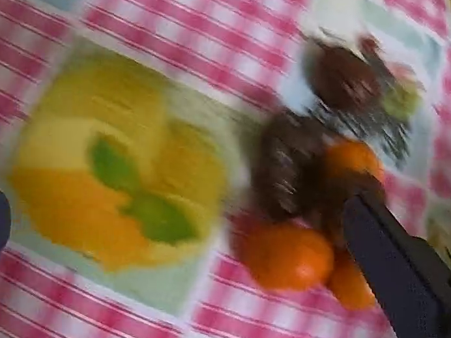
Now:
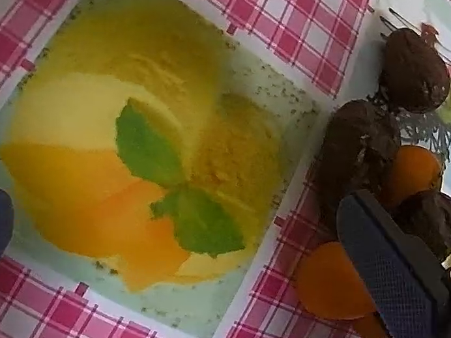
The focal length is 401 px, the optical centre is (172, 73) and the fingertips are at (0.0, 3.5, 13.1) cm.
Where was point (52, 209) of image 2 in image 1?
[45, 214]
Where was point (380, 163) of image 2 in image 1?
[303, 157]
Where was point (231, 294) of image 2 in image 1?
[191, 275]
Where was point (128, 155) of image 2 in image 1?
[97, 172]
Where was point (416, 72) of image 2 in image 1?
[341, 80]
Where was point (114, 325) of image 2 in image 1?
[98, 303]
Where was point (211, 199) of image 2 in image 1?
[165, 200]
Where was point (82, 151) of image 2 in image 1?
[65, 171]
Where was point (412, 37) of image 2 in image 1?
[339, 51]
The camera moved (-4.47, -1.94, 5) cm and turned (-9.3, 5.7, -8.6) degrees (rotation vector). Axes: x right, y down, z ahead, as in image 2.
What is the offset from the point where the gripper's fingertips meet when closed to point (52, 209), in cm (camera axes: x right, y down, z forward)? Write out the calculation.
Match in image 1: (45, 214)
Lens distortion: large, but it mostly cancels out here
With the camera's turn undone = (45, 214) rotated by (9.3, -5.7, 8.6) degrees = (-10, 125)
Disparity in y = 125 - 209 = -84 px
Pixels from centre = 125 - 73 = 52 px
Depth = (focal length * move down - pixels from centre * move ahead) / disparity = (401 * (-1.94) - 52 * 5) / (-84) = (-777.94 - 260) / (-84) = -1037.94 / (-84) = 12.4 cm
Right of the camera ≈ -4.0 cm
Down from the camera ≈ 4.5 cm
From the fingertips = (right, down, depth) - fingertips = (-4.0, 4.5, 12.4) - (0.0, 3.5, 13.1) = (-4.0, 1.0, -0.7) cm
Is that point where the fingertips would close? maybe
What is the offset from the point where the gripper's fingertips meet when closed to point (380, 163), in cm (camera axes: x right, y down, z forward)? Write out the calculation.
Match in image 1: (303, 157)
Lens distortion: too large to triangulate
Estimated depth ≈ 14.3 cm
Right of the camera ≈ 8.4 cm
Down from the camera ≈ 3.6 cm
From the fingertips = (right, down, depth) - fingertips = (8.4, 3.6, 14.3) - (0.0, 3.5, 13.1) = (8.4, 0.1, 1.2) cm
Is that point where the fingertips would close? no
